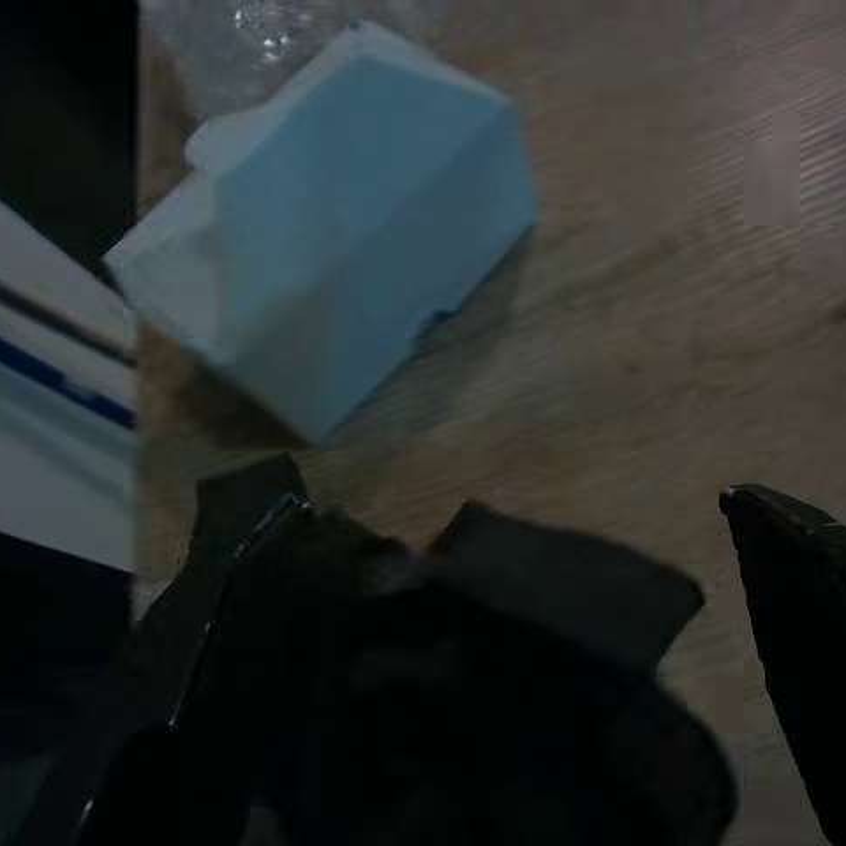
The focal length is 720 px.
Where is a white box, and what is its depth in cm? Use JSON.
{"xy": [339, 298], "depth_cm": 19.2}
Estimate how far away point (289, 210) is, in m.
0.173
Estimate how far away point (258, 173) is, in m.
0.166
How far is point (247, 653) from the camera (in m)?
0.079
